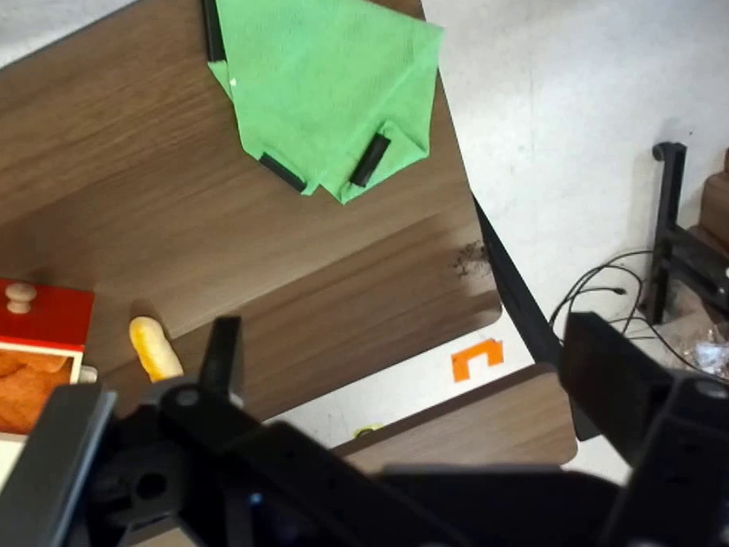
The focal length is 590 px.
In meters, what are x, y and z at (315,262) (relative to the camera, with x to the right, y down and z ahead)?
(-0.048, -0.011, 0.572)

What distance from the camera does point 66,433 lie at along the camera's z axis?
0.316 ft

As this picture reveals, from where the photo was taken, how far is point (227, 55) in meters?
0.435

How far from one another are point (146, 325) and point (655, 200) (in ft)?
4.800

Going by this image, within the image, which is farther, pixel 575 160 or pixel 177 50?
pixel 575 160

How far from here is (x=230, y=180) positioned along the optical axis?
0.503m

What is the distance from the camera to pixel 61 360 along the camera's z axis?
47.2 cm

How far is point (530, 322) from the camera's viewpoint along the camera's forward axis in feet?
2.198

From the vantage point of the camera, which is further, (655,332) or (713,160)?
(655,332)

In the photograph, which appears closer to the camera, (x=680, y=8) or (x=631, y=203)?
(x=680, y=8)

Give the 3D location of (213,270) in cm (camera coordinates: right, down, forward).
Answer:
(-14.4, -0.3, 54.8)

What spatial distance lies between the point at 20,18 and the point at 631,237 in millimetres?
1544

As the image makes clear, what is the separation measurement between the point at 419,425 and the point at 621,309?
143.8 cm

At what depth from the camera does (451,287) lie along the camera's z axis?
63.0 cm

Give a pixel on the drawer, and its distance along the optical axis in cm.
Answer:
[9, 324], 44.3 cm

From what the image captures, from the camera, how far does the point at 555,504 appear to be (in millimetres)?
92

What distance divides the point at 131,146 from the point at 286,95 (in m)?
0.134

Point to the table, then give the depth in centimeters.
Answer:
[97, 223], 49.3 centimeters

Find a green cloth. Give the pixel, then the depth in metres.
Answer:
(330,78), 0.461 metres

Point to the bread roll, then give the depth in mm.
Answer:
(156, 352), 550 mm

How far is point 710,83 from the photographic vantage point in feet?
4.804
